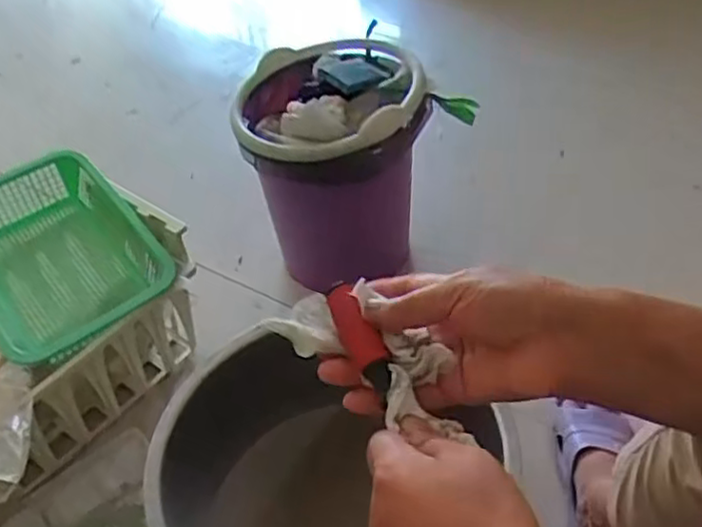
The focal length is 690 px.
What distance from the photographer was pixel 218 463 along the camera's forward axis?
38.53 inches

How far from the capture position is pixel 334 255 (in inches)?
43.34

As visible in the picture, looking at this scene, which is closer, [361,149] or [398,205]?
[361,149]

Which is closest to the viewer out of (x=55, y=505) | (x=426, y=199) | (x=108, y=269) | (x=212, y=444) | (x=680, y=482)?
(x=680, y=482)

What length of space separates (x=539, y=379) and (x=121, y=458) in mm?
685

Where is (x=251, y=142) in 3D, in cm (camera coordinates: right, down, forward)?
(-13.3, -16.2, 91.9)

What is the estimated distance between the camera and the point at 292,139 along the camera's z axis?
36.35 inches

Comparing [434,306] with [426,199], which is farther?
[426,199]

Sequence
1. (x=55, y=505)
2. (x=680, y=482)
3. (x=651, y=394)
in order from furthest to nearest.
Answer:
(x=55, y=505)
(x=680, y=482)
(x=651, y=394)

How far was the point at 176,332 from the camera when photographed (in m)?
1.056

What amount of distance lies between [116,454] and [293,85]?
0.580 metres

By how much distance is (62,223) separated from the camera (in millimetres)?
1060

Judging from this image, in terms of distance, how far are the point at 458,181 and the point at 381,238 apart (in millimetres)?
251

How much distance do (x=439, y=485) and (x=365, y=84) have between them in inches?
31.25

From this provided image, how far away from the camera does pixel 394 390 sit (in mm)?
370

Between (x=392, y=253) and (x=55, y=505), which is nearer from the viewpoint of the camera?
(x=55, y=505)

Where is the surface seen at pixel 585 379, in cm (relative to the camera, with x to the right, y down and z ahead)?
(11.6, 5.7, 34.0)

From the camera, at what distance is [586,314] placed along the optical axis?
0.334m

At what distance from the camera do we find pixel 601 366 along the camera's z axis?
33.6 centimetres

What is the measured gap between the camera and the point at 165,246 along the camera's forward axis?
3.068ft

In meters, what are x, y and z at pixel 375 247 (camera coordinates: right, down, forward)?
(0.038, -0.025, 1.087)

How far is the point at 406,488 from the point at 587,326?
0.385 feet

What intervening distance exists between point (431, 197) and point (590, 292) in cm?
98.8
